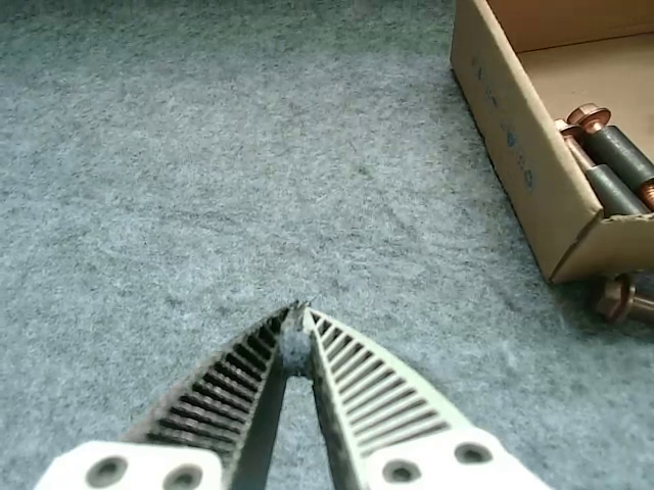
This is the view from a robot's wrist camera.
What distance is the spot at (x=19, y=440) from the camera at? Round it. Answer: roughly 18 cm
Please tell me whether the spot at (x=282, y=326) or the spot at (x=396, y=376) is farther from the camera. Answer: the spot at (x=282, y=326)
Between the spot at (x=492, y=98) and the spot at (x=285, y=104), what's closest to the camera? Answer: the spot at (x=492, y=98)
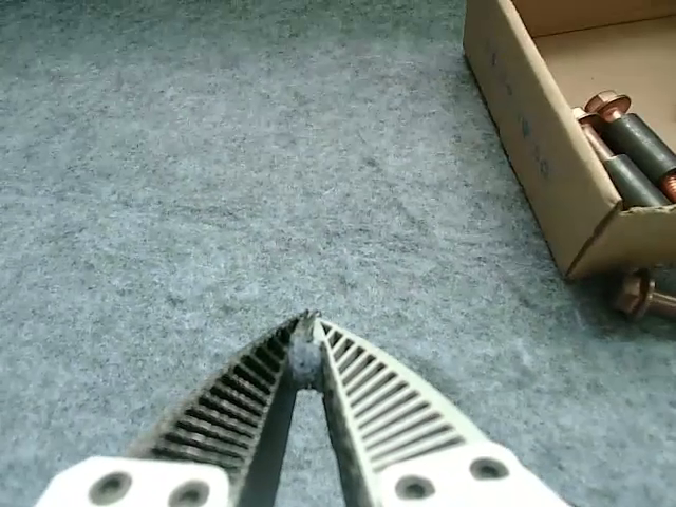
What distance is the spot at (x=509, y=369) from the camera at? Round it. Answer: roughly 18 cm
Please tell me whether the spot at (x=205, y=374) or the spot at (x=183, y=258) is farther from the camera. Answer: the spot at (x=183, y=258)
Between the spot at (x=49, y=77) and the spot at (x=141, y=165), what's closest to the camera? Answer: the spot at (x=141, y=165)
